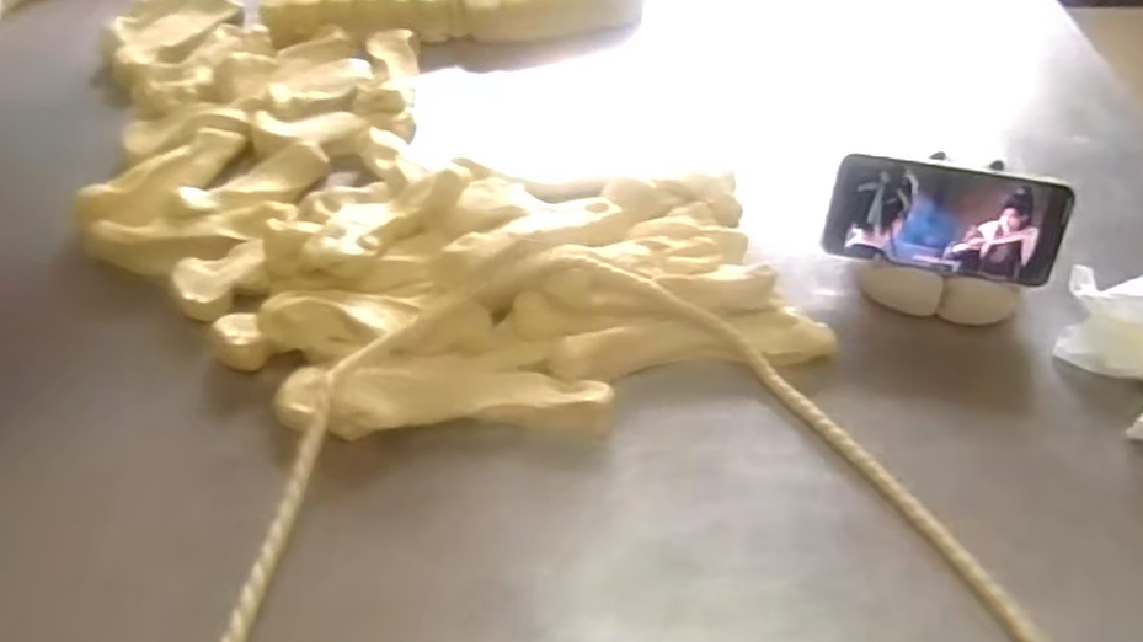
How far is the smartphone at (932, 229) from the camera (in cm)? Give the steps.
Edges: (830, 197), (1065, 235)
Physical span across the view: about 16.2 cm
Apparent span = sqrt((1065 - 830)^2 + (235 - 197)^2) = 238 px
Focal length: about 880 px
Depth = focal length * physical span / apparent span = 880 * 16.2 / 238 = 59.9 cm
